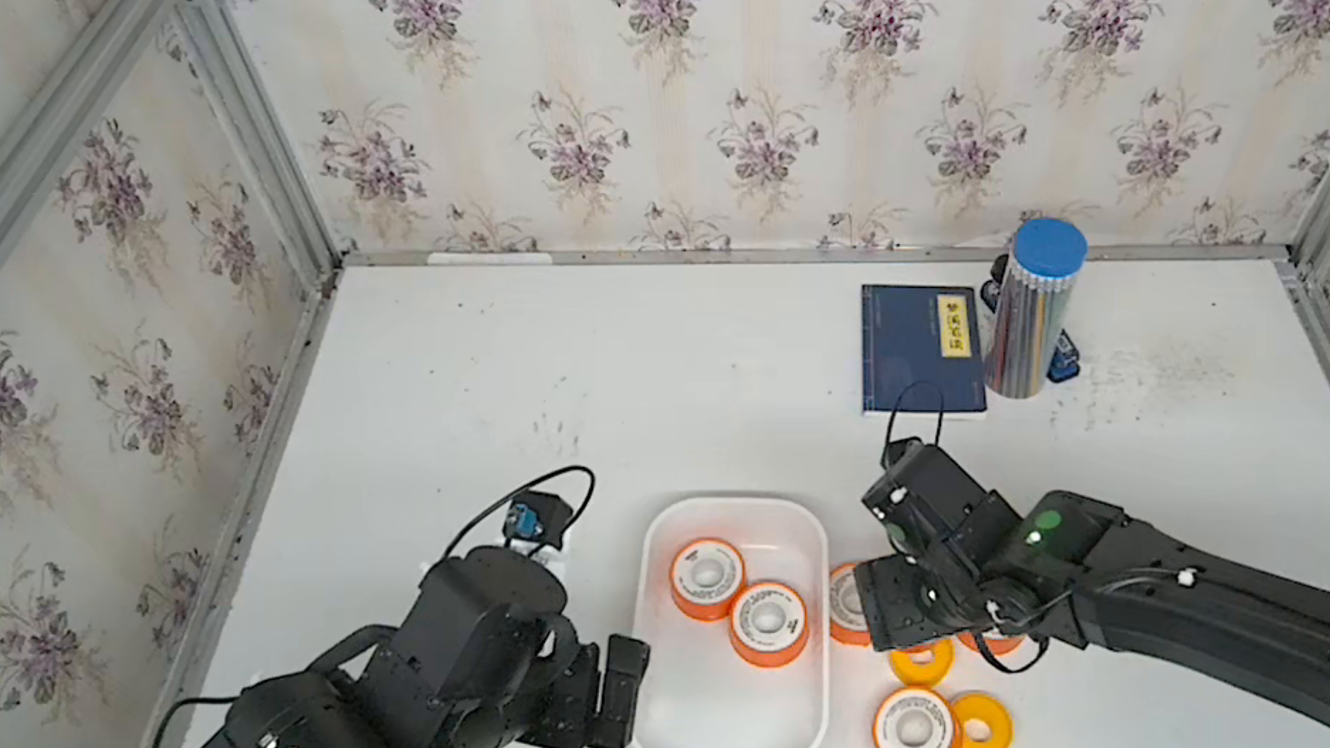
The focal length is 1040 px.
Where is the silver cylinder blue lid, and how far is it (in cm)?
(1026, 298), 98.7 cm
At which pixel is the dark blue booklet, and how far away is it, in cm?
(920, 344), 114.0 cm
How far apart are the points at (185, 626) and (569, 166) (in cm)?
60.7
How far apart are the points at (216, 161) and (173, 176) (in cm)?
10.6
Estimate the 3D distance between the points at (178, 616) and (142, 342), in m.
0.264
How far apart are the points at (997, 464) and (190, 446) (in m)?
0.804
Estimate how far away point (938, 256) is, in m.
1.279
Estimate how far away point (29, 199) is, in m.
0.742
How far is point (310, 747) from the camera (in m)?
0.453
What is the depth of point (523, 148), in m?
1.157
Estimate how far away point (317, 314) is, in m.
1.240
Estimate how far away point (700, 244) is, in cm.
126.6
